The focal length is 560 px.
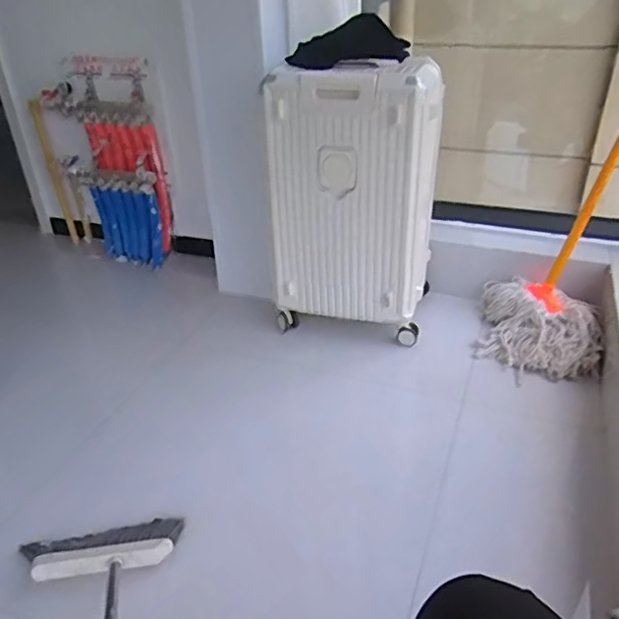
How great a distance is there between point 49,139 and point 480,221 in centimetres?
154.0

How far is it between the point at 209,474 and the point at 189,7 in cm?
116.5

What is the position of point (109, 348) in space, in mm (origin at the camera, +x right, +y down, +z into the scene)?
(-821, 159, 2311)

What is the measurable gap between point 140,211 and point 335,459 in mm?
1208

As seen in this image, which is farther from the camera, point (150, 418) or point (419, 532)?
point (150, 418)

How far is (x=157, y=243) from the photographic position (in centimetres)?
209.6

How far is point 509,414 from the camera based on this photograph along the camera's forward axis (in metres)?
1.354

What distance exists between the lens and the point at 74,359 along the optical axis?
2379 mm

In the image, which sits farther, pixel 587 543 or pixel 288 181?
pixel 288 181

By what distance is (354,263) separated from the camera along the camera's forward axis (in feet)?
4.939

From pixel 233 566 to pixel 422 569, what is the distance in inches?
14.34

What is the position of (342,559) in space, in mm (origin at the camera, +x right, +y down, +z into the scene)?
(66, 499, 1124)

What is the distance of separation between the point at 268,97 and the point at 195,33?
1.090 ft

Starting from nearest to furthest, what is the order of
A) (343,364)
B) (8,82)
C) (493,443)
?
(493,443), (343,364), (8,82)

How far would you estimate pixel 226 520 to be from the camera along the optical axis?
1.156m

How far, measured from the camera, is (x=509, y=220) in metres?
1.778

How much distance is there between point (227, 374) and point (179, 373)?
246 mm

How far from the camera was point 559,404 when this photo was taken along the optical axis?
1.371 m

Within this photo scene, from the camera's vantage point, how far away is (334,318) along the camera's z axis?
1716mm

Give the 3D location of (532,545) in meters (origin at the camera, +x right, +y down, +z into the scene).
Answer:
(0.434, 0.461, 1.098)

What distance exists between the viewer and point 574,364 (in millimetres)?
1437

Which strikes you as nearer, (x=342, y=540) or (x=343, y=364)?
(x=342, y=540)

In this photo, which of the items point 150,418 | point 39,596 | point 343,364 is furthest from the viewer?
point 150,418
